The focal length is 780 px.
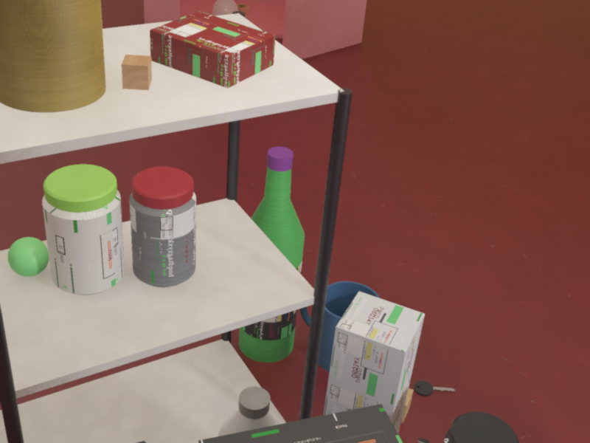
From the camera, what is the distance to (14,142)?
22.15 inches

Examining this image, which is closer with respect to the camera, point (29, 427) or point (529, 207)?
point (29, 427)

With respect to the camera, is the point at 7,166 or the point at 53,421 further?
the point at 7,166

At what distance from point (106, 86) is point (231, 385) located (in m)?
0.484

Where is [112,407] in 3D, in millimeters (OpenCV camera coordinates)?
(-223, 227, 959)

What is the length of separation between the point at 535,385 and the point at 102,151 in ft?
2.922

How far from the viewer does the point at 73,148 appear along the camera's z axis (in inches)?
22.69

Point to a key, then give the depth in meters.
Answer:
(428, 388), 1.034 meters

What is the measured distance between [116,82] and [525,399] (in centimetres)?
68.8

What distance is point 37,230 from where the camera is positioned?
1.265 meters

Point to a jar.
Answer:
(163, 226)

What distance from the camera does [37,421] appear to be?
3.058 ft

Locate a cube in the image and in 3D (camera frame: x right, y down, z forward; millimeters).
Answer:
(136,72), at (-130, -122, 642)

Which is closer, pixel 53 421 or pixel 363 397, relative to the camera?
pixel 363 397

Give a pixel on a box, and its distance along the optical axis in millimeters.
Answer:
(373, 356), 823 millimeters

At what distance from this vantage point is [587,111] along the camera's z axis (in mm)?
1819

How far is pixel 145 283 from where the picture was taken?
0.792 m

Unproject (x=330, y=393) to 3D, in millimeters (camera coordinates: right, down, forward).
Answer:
(39, 193, 878)

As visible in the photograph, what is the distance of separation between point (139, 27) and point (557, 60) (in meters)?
1.576

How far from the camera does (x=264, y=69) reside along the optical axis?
2.307ft

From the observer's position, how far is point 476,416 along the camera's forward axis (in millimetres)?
821
